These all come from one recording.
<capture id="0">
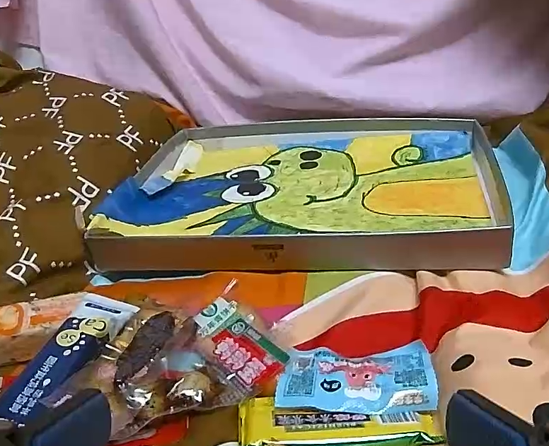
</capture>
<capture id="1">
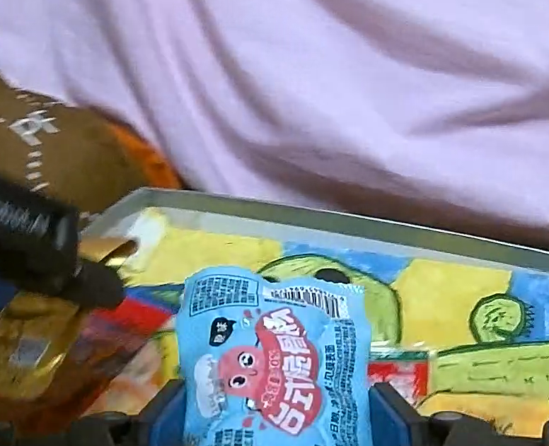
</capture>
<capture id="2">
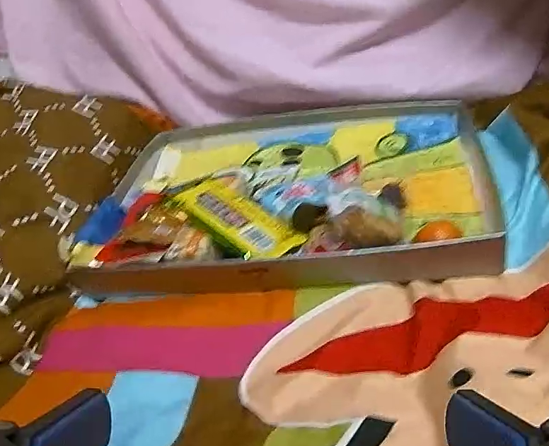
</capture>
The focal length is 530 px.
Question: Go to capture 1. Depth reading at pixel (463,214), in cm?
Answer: 36.5

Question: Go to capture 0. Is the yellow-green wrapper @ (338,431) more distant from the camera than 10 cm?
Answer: Yes

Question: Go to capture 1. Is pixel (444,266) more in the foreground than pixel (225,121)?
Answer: Yes

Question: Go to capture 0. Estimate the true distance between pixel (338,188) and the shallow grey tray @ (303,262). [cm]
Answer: 14.0

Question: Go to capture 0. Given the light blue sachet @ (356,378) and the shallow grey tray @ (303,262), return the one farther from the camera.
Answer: shallow grey tray

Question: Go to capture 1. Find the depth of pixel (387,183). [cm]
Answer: 37.8

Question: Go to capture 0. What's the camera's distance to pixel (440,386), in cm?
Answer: 27.4

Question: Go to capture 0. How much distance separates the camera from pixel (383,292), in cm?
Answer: 37.6

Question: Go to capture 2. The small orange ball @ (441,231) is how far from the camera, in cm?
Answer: 35.7

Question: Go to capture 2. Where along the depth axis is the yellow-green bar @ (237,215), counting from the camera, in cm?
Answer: 41.8

